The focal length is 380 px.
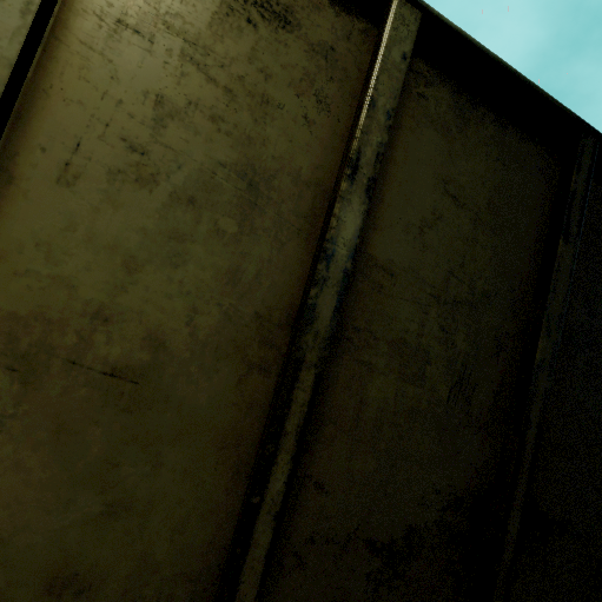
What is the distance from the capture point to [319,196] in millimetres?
1490

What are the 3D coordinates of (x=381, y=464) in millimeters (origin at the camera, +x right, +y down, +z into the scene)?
(329, 671, 1490)

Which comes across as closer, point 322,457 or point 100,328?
point 100,328

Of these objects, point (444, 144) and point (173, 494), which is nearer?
point (173, 494)

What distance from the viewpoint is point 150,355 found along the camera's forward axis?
1.24m

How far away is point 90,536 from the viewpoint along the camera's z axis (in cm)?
114

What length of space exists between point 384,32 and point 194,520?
195cm

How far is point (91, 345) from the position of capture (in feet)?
3.89

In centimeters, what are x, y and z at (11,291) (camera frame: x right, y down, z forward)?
(-85, -2, 113)

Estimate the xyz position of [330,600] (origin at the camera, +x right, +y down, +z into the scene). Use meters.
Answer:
(0.11, 1.15, 1.37)

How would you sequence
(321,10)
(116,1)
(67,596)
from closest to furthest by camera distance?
(67,596) < (116,1) < (321,10)

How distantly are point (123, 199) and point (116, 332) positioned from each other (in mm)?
429

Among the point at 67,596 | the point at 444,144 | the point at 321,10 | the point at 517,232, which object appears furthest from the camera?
the point at 517,232

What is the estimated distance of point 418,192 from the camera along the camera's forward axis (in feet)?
5.41

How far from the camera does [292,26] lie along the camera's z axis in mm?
1506

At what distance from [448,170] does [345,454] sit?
1.31 meters

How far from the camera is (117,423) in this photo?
1.19m

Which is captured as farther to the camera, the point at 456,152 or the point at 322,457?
the point at 456,152

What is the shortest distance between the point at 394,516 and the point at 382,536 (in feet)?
0.30

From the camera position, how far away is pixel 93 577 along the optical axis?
113 cm

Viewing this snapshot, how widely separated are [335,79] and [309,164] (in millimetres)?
372

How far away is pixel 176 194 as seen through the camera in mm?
1310

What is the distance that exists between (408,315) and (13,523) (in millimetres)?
1506
